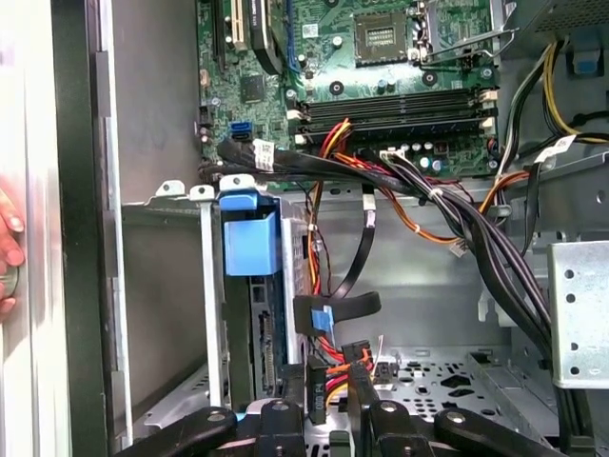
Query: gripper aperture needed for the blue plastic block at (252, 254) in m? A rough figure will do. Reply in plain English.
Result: Probably around 0.03 meters.
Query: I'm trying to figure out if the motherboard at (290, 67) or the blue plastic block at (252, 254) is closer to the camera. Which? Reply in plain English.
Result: The blue plastic block is closest.
